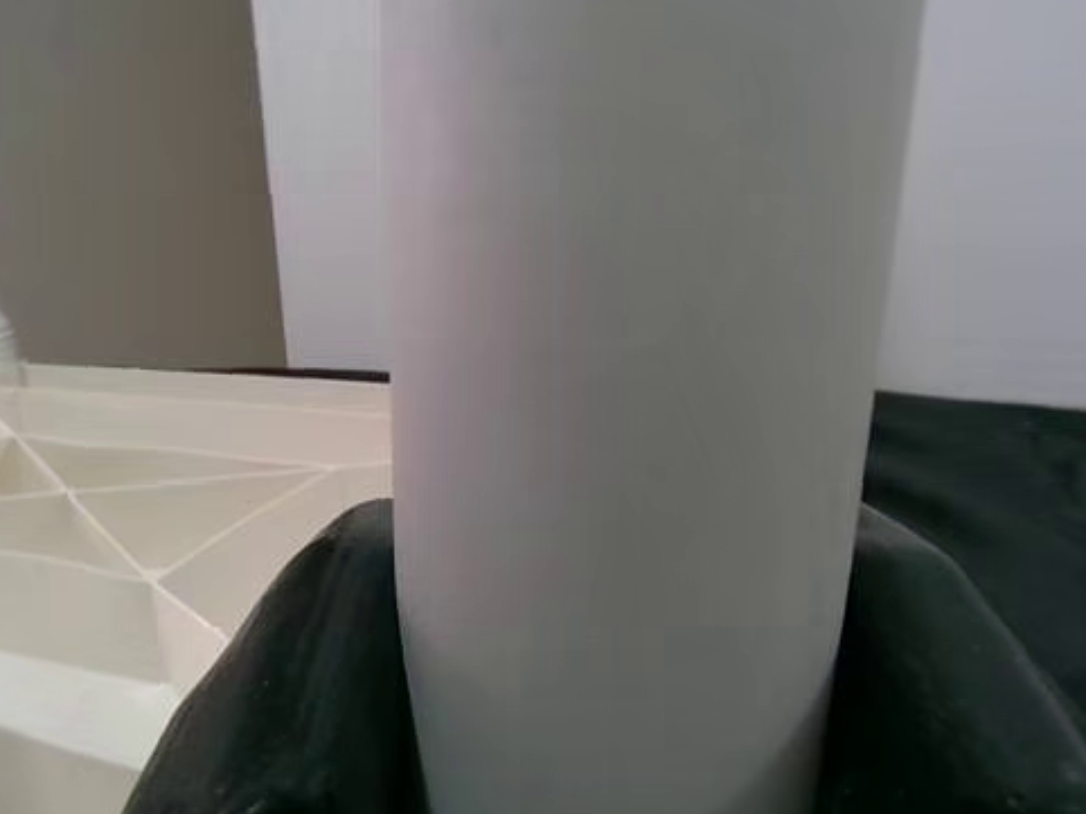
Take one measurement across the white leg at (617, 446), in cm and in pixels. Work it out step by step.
True size ≈ 3.3 cm
Endpoints: (395, 446), (864, 446)
Size in pixels = 864 − 395 = 469 px
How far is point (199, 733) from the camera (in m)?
0.061
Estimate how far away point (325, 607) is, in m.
0.067
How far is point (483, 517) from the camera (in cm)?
6.1
